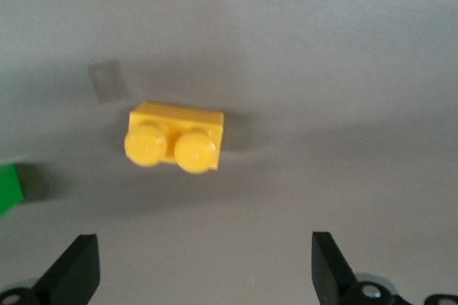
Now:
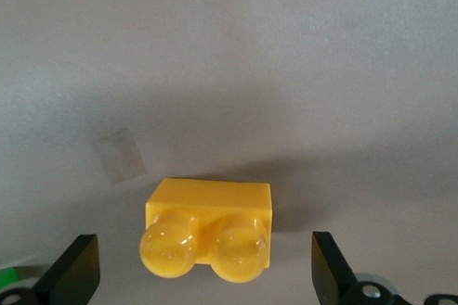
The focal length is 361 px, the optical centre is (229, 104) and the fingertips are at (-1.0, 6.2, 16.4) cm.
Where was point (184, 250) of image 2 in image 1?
[157, 147]
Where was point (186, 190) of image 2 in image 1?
[160, 109]
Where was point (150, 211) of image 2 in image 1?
[133, 119]
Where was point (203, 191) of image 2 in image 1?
[173, 111]
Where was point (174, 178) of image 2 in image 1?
[150, 101]
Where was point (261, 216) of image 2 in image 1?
[214, 129]
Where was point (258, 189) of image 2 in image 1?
[214, 114]
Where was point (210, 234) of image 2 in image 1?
[176, 139]
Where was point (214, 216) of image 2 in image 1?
[180, 128]
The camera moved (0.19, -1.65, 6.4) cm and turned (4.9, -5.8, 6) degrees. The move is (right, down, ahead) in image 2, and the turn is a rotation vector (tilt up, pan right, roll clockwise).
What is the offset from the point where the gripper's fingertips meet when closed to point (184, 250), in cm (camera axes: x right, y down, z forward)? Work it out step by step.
Same point in image 1: (157, 147)
Lens distortion: small
Without the rotation = (157, 147) rotated by (-4.9, 5.8, -6) degrees = (200, 183)
Parallax in y = 183 − 250 = -67 px
Pixels from centre = 183 − 104 = 79 px
Depth = (focal length × move down − pixels from centre × move ahead) ÷ parallax = (361 × (-1.65) − 79 × 6.4) ÷ (-67) = (-595.65 − 505.6) ÷ (-67) = -1101.25 ÷ (-67) = 16.4 cm
Right of the camera = (x − centre x) × depth ÷ focal length = (184 − 229) × 16.4 ÷ 361 = -2.0 cm
Down from the camera = (y − centre y) × depth ÷ focal length = (250 − 104) × 16.4 ÷ 361 = 6.6 cm
Offset = (right, down, depth) − fingertips = (-2.0, 6.6, 16.4) − (-1.0, 6.2, 16.4) = (-1.0, 0.4, 0.0) cm
Between the fingers? yes
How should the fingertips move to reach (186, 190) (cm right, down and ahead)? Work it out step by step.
Same point in image 1: (160, 109)
Lens distortion: small
Without the rotation = (160, 109) rotated by (-4.9, 5.8, -6) degrees = (199, 145)
Parallax in y = 145 − 190 = -45 px
Pixels from centre = 145 − 104 = 41 px
Depth = (focal length × move down − pixels from centre × move ahead) ÷ parallax = (361 × (-1.65) − 41 × 6.4) ÷ (-45) = (-595.65 − 262.4) ÷ (-45) = -858.05 ÷ (-45) = 19.1 cm
Right of the camera = (x − centre x) × depth ÷ focal length = (186 − 229) × 19.1 ÷ 361 = -2.3 cm
Down from the camera = (y − centre y) × depth ÷ focal length = (190 − 104) × 19.1 ÷ 361 = 4.6 cm
Offset = (right, down, depth) − fingertips = (-2.3, 4.6, 19.1) − (-1.0, 6.2, 16.4) = (-1.3, -1.6, 2.7) cm
Between the fingers? no
